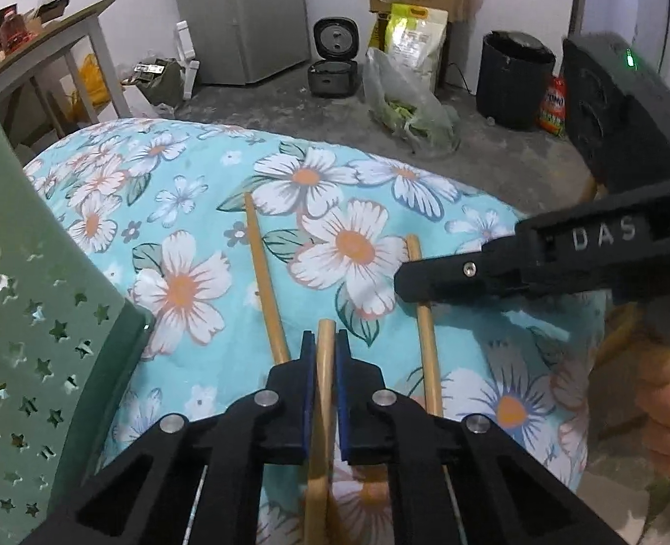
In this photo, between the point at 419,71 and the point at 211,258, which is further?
the point at 419,71

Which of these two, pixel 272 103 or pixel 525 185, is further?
pixel 272 103

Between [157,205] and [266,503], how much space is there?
0.188 meters

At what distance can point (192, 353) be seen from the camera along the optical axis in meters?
0.126

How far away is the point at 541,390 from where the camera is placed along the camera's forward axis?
0.360 feet

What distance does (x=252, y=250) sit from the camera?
0.509 feet

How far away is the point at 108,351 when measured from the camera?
0.111m

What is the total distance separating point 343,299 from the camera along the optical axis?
138mm

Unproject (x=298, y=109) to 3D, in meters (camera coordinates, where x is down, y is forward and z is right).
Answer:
(-0.785, 1.308, -0.173)

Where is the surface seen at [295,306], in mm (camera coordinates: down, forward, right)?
(16, 137, -18)

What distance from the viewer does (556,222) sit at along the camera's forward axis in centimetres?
6.8

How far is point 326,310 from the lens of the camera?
0.135 m

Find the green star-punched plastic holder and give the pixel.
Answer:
(2, 297)

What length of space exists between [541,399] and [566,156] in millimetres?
1605

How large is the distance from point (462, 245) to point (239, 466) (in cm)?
14.7

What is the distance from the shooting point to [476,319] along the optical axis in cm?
13.0

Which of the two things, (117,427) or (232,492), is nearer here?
(232,492)

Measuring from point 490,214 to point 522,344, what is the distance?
0.087m
